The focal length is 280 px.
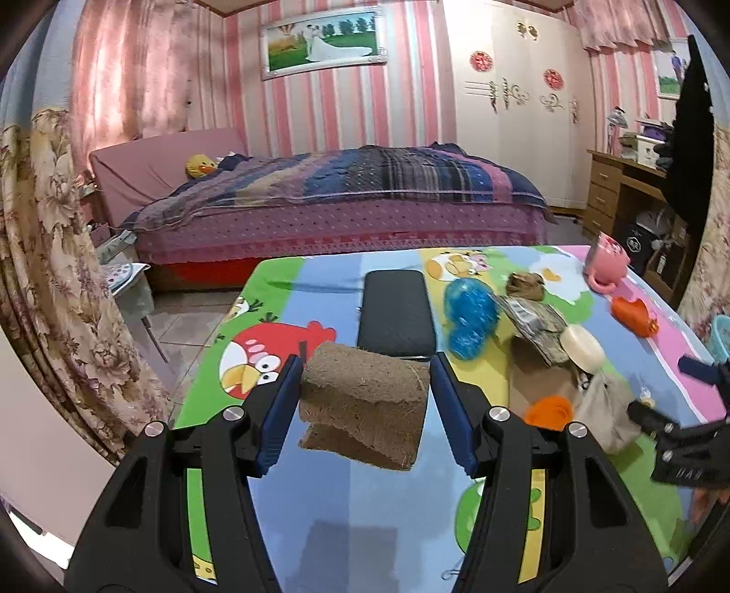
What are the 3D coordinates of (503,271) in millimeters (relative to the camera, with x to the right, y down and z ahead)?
(206, -28, 387)

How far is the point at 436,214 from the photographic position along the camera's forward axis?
1.053 meters

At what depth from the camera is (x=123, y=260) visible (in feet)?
3.547

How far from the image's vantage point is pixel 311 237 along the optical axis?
1135 mm

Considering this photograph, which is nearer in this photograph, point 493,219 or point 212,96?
point 493,219

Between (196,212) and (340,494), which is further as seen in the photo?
(196,212)

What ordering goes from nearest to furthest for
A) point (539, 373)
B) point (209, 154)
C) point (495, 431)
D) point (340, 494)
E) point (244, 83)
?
point (495, 431) < point (340, 494) < point (539, 373) < point (209, 154) < point (244, 83)

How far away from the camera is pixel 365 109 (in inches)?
98.19

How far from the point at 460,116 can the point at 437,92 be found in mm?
701

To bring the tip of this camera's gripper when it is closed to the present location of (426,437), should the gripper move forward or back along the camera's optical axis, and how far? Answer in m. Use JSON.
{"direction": "forward", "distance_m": 0.066}

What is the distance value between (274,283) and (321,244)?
759 mm

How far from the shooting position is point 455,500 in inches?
5.80

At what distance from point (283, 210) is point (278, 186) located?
0.121 m

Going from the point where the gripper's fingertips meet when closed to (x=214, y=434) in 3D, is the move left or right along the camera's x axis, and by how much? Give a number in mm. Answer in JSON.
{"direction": "left", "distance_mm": 41}

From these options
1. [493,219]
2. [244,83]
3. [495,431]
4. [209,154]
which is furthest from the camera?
[244,83]

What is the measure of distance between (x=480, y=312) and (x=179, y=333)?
4.267ft

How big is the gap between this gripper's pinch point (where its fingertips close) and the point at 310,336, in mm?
189

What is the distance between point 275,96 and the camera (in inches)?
94.82

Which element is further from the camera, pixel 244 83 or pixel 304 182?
pixel 244 83

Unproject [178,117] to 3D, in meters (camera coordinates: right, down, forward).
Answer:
(-1.576, -1.459, 1.652)

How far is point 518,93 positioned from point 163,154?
116.49 inches

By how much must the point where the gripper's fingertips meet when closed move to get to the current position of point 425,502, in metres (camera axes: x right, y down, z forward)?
(0.042, 0.111, 0.019)

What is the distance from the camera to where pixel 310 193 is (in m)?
1.067

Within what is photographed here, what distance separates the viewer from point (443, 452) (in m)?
0.183

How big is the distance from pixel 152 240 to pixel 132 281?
0.747 metres

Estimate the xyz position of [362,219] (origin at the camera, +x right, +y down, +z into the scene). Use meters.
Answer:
(-0.009, -0.277, 1.087)

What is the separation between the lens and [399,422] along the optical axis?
0.351 ft
